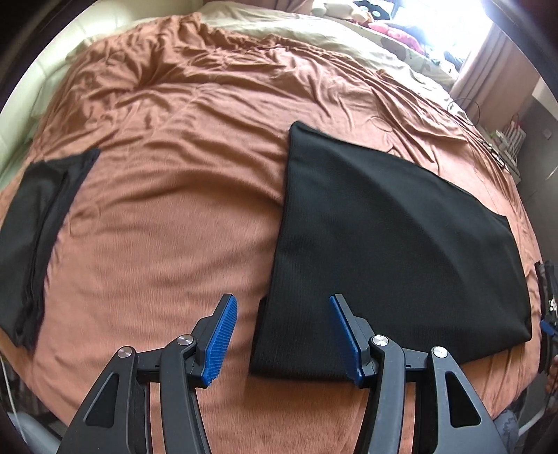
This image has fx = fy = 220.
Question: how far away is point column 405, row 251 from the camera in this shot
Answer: About 0.212 meters.

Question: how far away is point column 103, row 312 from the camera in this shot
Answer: About 0.138 meters.

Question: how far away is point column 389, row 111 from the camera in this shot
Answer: About 0.387 meters.

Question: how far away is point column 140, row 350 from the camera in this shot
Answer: About 0.132 meters.

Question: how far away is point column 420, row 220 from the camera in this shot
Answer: About 0.241 meters.

